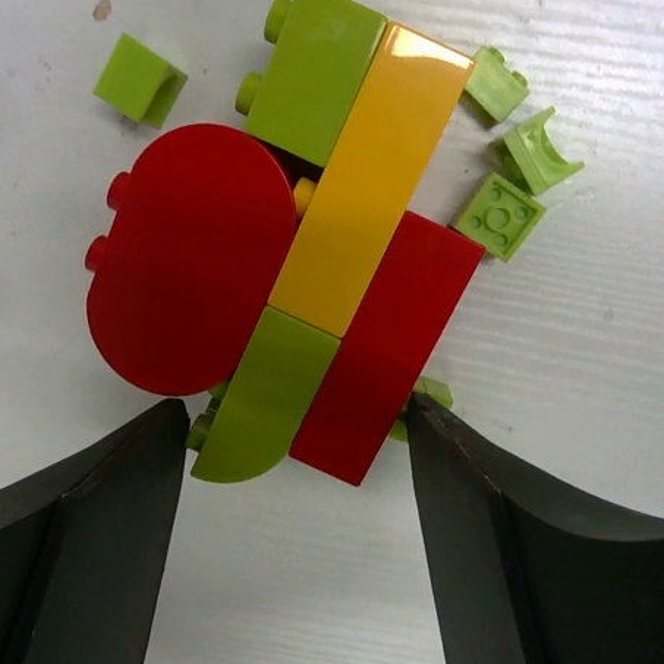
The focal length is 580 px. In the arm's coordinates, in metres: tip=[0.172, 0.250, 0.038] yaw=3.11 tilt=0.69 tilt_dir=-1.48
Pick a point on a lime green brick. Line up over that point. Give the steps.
Lime green brick: at (139, 81)
Going straight down, the gripper lands at: (296, 408)
Error right in the picture ≈ -0.035 m
Error up in the picture ≈ 0.080 m
Picture right, in the arm's axes = (cos(yaw), sin(yaw)) = (cos(3.11), sin(3.11)) = (-1.000, 0.032)
Picture up, in the arm's axes = (-sin(yaw), cos(yaw)) = (-0.032, -1.000)
Move = error right × picture right + error up × picture up = -0.035 × (-1.000, 0.032) + 0.080 × (-0.032, -1.000) = (0.032, -0.081) m
Goal = tip + move = (0.172, 0.250) + (0.032, -0.081) = (0.204, 0.169) m
Length of the move = √(0.032² + (-0.081)²) = 0.087 m
Already lined up (within 0.02 m)? 0.087 ≥ 0.02, so no
